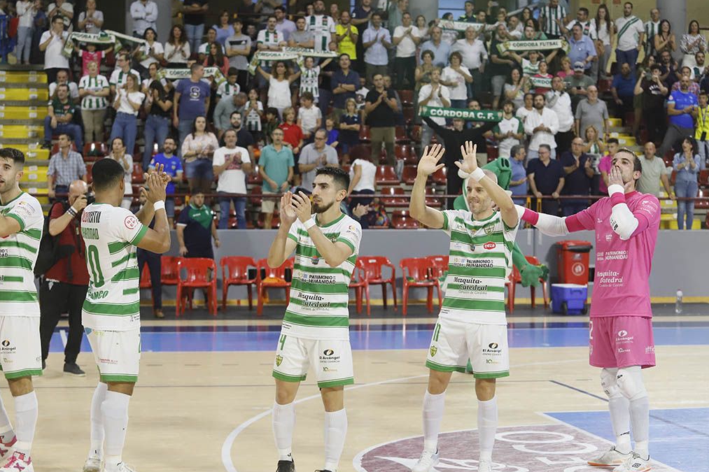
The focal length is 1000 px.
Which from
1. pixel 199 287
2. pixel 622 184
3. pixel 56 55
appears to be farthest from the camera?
pixel 56 55

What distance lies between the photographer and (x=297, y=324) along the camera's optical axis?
7009mm

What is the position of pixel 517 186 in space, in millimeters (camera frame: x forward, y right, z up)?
(19370, 3150, 961)

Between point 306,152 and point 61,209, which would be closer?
point 61,209

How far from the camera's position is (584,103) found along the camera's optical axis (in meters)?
21.5

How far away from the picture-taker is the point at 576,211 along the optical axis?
19440 mm

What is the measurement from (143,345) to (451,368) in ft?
25.0

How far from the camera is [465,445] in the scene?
27.5 feet

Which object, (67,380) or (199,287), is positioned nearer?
(67,380)

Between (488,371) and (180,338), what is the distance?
8.28m

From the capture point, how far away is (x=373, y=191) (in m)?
18.8

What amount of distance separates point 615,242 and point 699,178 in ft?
50.7

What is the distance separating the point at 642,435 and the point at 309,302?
2.73 m

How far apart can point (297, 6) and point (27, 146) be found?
7.35m

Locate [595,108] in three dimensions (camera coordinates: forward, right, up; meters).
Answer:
(21.48, 5.15, 2.73)

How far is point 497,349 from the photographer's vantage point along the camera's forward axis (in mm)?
7216

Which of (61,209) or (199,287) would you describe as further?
(199,287)

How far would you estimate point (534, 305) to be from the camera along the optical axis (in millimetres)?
18854

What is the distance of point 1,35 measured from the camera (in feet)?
76.0

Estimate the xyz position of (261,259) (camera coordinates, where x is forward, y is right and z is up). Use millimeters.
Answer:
(18240, -1702, -422)

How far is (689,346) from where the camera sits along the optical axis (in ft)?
46.8

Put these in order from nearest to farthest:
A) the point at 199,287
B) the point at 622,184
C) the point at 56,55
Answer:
the point at 622,184 < the point at 199,287 < the point at 56,55

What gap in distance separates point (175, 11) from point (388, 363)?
57.2 feet
